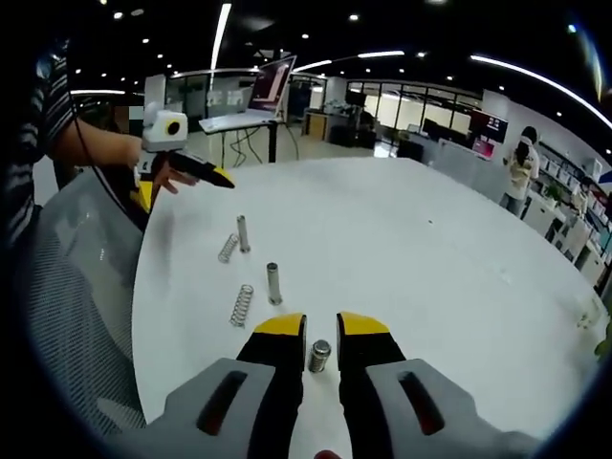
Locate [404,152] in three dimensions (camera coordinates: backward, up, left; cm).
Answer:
(-424.1, 175.6, -214.5)

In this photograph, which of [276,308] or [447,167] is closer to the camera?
[276,308]

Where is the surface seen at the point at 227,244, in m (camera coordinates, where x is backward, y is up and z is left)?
(-0.293, -0.027, 0.135)

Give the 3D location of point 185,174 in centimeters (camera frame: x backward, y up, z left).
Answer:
(-29.7, 9.2, 22.5)

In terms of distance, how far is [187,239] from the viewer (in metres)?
0.30

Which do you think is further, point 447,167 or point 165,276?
point 447,167

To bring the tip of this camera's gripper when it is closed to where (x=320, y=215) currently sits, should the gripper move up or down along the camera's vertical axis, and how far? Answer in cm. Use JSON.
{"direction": "up", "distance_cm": 8.4}

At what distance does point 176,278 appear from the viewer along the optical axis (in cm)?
22.9

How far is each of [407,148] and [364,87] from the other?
2.60 m

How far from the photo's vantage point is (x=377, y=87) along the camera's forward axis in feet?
15.62

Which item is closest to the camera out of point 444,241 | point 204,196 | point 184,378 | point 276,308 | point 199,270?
point 184,378

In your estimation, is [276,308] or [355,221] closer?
[276,308]

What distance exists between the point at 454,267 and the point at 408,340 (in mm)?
193

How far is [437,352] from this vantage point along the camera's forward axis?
6.66 inches

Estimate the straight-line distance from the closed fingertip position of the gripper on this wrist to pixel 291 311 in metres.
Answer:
0.10

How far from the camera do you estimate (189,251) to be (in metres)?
0.28

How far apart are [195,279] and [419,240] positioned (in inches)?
15.44

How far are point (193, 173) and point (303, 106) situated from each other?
5.70 metres

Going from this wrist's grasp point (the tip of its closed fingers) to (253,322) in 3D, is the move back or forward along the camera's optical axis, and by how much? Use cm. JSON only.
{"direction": "forward", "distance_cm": 7.2}

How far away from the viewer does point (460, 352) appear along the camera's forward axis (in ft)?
0.54

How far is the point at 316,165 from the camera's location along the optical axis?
69.8 centimetres

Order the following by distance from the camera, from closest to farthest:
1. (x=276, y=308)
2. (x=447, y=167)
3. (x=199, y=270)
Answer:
(x=276, y=308)
(x=199, y=270)
(x=447, y=167)

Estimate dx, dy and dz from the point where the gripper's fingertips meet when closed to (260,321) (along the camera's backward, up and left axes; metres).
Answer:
(-0.075, -0.043, 0.063)

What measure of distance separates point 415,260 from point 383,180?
0.41 m

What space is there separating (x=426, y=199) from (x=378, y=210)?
0.738 ft

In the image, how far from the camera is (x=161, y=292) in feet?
0.67

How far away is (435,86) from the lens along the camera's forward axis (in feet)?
12.24
